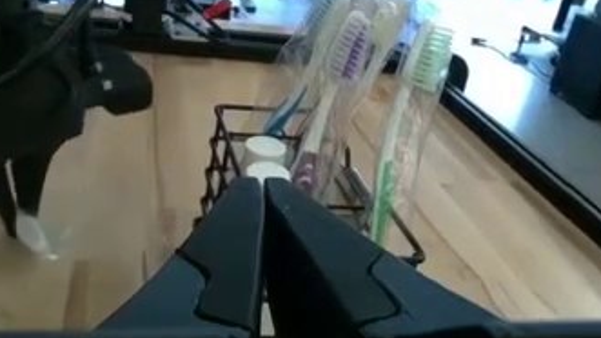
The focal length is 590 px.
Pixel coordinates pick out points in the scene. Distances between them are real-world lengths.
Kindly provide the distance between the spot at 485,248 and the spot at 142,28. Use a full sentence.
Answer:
The real-world distance between the spot at 485,248 and the spot at 142,28 is approximately 0.462 metres.
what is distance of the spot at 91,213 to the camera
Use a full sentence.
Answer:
From where the picture was taken, the spot at 91,213 is about 0.411 metres away.
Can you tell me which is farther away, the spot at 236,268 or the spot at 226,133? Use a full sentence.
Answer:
For the spot at 236,268 versus the spot at 226,133, the deeper object is the spot at 226,133.
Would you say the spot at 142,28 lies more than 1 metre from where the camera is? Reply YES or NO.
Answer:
NO.
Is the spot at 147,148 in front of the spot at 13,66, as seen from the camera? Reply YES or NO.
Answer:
NO.
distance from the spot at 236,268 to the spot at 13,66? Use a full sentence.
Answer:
The Euclidean distance from the spot at 236,268 to the spot at 13,66 measures 0.262 metres.
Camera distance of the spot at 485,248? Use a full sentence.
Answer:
The estimated depth of the spot at 485,248 from the camera is 0.480 metres.
